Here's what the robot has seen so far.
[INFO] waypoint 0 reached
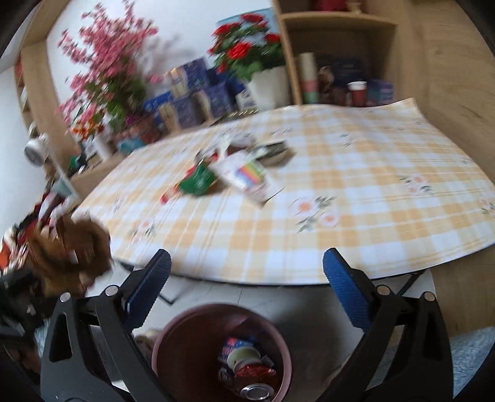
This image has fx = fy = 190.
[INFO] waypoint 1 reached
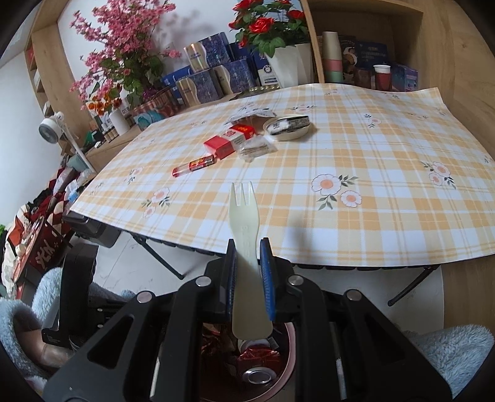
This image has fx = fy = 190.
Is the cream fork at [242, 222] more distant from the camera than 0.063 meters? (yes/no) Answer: yes
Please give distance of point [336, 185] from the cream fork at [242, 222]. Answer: 0.154 meters
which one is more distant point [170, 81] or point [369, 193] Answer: point [170, 81]
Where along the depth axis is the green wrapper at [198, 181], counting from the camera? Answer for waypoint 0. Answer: 0.302 meters
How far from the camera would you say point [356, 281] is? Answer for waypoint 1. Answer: 0.538 meters
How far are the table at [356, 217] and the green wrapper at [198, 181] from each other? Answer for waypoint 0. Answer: 0.240 meters
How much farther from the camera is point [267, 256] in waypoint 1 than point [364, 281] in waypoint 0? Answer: 0.025 meters
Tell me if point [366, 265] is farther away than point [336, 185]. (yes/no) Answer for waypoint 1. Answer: no
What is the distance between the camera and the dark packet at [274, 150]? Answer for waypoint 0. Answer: 0.315 meters
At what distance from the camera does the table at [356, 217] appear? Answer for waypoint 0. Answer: 0.212 meters
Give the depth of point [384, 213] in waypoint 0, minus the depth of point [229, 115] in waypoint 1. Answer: -0.306 meters
